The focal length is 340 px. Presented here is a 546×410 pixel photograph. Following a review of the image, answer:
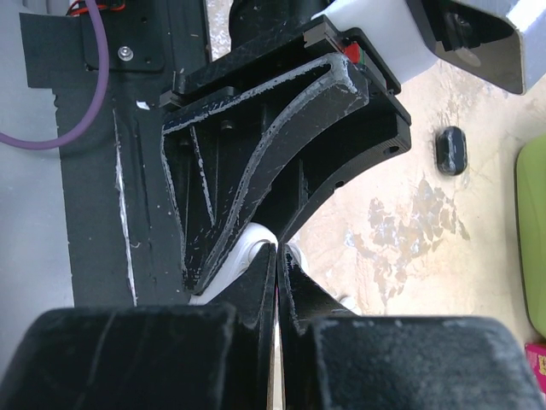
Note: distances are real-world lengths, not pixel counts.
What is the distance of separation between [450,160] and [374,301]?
21.0 centimetres

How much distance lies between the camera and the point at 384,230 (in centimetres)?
42.2

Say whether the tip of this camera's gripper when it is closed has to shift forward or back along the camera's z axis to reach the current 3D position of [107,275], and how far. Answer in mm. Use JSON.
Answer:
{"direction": "forward", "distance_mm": 156}

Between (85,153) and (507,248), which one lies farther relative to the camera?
(507,248)

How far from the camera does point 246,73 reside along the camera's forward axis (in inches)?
5.49

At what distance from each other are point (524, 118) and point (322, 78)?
0.57m

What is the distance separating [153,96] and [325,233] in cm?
23.5

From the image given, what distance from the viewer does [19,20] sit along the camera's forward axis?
0.958 feet

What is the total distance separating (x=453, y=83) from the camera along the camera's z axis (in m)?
0.48

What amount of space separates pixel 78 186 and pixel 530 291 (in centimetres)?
60.2

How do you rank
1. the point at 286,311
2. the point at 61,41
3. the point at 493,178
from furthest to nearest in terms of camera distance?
the point at 493,178, the point at 61,41, the point at 286,311

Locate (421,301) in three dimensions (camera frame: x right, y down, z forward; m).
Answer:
(0.186, 0.119, 0.438)

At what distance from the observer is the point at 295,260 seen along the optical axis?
0.12 meters

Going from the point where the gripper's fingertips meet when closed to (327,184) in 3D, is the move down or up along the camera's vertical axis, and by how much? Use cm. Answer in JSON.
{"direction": "up", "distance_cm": 3.1}

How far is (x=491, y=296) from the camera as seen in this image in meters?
0.48

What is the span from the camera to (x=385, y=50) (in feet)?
0.43

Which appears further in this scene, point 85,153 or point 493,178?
point 493,178

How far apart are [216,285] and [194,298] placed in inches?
0.65

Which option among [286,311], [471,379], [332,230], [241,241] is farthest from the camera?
[332,230]

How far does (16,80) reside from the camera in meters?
0.29

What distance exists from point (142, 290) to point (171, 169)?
7.69 inches

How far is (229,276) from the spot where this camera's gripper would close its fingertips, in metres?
0.03

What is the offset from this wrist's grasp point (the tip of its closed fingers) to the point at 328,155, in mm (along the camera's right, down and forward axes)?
(25, -44, 15)

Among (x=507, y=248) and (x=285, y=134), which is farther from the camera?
(x=507, y=248)

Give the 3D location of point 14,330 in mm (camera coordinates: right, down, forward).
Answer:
(-223, 102, 279)

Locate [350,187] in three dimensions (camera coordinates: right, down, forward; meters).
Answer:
(0.085, -0.028, 0.408)

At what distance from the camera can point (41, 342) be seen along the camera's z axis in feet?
0.10
